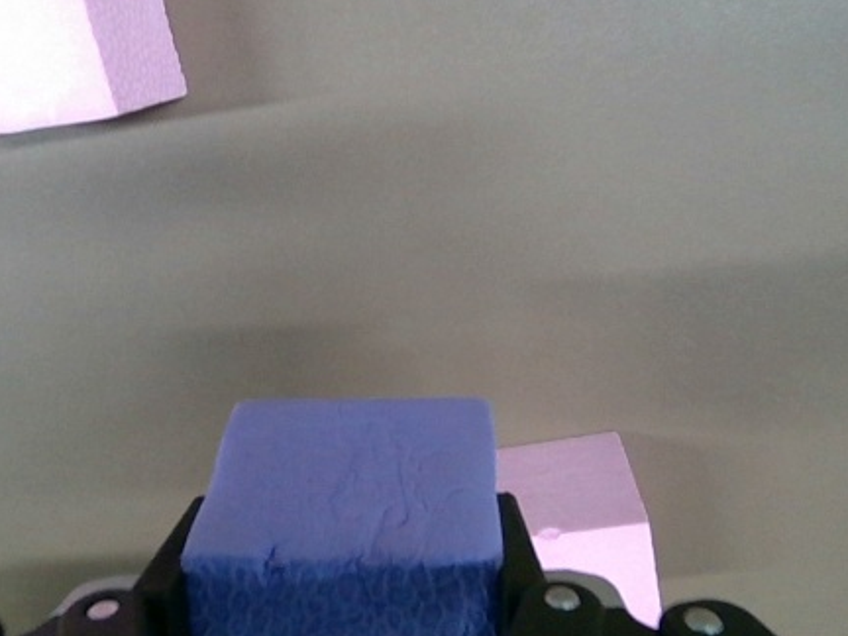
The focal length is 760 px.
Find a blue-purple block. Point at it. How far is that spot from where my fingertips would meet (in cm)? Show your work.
Where the fingertips would meet: at (355, 525), depth ≈ 16.4 cm
Blue-purple block: at (342, 558), depth ≈ 12.3 cm
Forward = object depth - fingertip depth = 12.3 - 16.4 = -4.1 cm
Right of the fingertips ≈ 0.1 cm
Down from the fingertips ≈ -0.9 cm
Distance = sqrt(forward^2 + right^2 + down^2) = sqrt((-4.1)^2 + 0.1^2 + (-0.9)^2) = 4.2 cm
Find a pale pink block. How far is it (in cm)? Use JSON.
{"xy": [28, 20], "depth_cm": 22.4}
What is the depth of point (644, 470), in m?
0.31
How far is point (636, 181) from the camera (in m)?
0.28
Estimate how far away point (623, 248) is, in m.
0.29
